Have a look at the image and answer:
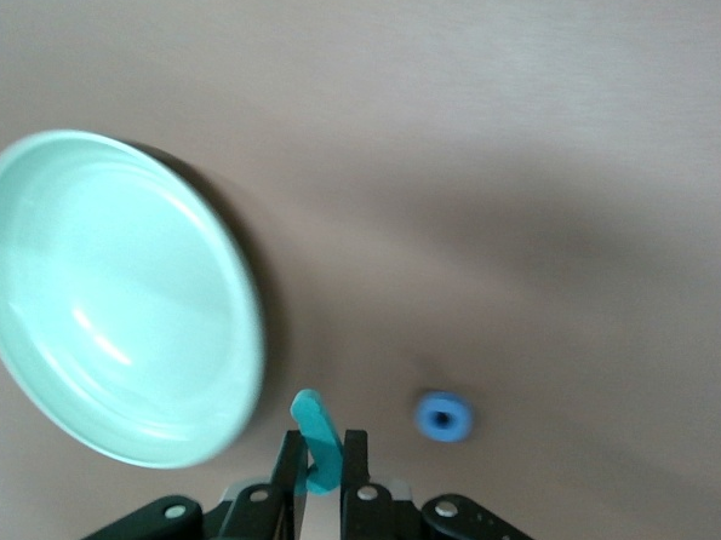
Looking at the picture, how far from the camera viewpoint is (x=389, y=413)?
0.25 m

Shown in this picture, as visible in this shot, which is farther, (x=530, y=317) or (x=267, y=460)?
(x=267, y=460)

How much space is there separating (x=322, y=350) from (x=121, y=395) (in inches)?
5.86

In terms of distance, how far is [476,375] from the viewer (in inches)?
9.09

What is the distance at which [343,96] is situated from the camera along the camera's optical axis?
21.3 cm

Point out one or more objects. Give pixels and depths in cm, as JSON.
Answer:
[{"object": "green plate", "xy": [108, 299], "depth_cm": 28.6}]

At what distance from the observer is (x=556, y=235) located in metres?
0.20

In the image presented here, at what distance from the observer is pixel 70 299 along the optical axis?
295 millimetres

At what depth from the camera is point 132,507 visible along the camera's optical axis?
1.122 feet

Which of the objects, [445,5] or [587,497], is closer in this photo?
[445,5]

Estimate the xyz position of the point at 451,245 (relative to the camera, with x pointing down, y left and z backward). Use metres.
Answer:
(-0.011, -0.042, -0.217)

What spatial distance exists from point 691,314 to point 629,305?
23mm

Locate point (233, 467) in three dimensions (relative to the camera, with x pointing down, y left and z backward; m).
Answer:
(0.128, 0.082, -0.299)

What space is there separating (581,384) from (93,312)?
11.12 inches

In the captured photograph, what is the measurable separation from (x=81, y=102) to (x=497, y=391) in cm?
26.9

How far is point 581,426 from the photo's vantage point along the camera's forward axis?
0.22 meters

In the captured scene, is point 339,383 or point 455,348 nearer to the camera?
point 455,348

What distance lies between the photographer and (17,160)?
9.84 inches
